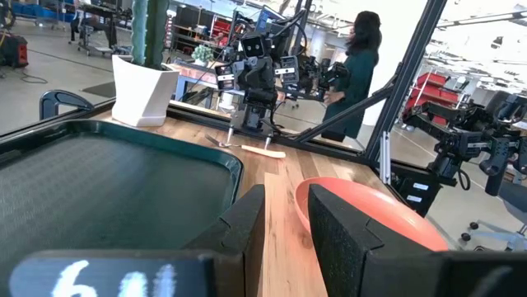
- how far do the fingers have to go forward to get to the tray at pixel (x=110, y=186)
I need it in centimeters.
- 25.4 cm
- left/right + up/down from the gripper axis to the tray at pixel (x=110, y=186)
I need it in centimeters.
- 24.1 cm to the left and 12.8 cm down
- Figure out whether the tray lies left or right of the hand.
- left
